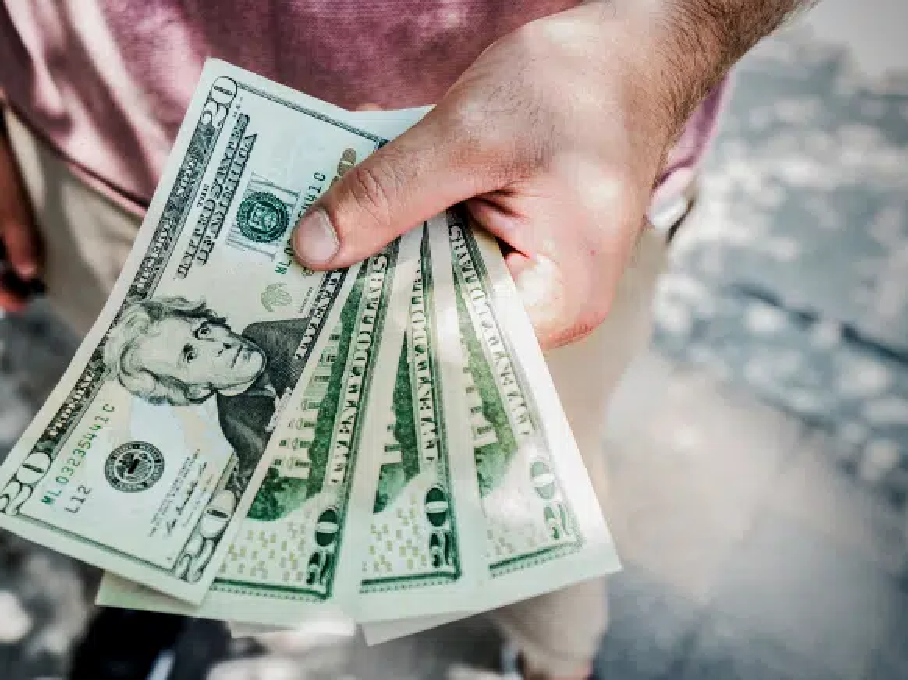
**Question:** What is the distance between the fan of banknotes at (x=305, y=403) and the surface at (x=270, y=538), measured point to point? Report lengths in cm. A rough figure will do. Number only.
**Answer:** 4

**Question:** Say the depth of the fan of banknotes at (x=305, y=403). Report lengths in cm. A rough figure will do. Number only.
**Answer:** 30

**Question:** Tell me if the surface at (x=214, y=596) is beyond 50 centimeters from the camera.
**Answer:** nope

**Question:** Could you check if the surface at (x=270, y=538) is closer to the camera than 50 centimeters?
**Answer:** yep

